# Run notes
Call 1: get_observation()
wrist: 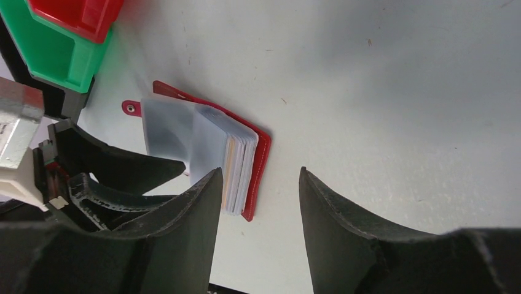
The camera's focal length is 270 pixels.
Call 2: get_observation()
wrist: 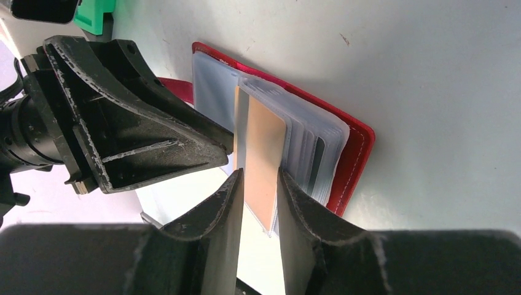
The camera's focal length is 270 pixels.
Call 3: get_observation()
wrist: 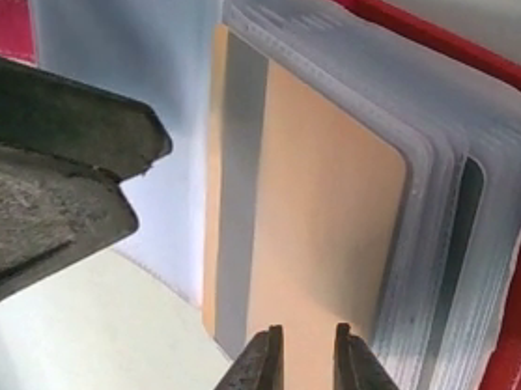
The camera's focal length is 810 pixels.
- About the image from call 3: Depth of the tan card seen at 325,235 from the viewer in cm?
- 15 cm from the camera.
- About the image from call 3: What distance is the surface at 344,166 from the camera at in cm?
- Roughly 14 cm from the viewpoint.
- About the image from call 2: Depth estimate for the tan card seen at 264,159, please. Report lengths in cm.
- Somewhere near 16 cm.
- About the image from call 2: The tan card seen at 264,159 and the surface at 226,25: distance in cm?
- Close to 9 cm.
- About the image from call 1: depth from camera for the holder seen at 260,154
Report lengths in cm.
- 24 cm, roughly.
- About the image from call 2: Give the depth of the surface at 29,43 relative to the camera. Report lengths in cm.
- Estimated at 17 cm.
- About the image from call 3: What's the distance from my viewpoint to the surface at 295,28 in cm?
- It's roughly 15 cm from the lens.
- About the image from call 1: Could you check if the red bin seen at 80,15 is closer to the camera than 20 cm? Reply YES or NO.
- NO
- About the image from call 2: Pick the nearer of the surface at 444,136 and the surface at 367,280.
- Going with the surface at 367,280.
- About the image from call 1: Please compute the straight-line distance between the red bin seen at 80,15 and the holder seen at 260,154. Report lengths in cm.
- 27 cm or so.
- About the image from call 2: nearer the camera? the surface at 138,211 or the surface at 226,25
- The surface at 226,25 is closer to the camera.
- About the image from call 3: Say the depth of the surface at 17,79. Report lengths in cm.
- 18 cm, roughly.
